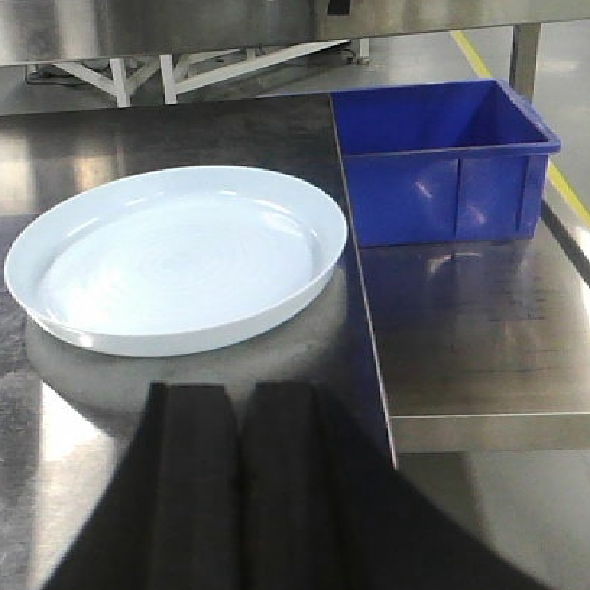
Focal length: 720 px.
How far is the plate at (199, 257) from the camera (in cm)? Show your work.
Real size ~ 17.4 cm
Edges: (8, 289), (346, 233)
Size in the image = sqrt((346 - 8)**2 + (289 - 233)**2) = 343 px
Distance = focal length * real size / size in the image = 720 * 17.4 / 343 = 36.5 cm
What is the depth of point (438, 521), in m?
0.08
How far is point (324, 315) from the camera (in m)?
0.34
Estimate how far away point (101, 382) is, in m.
0.32
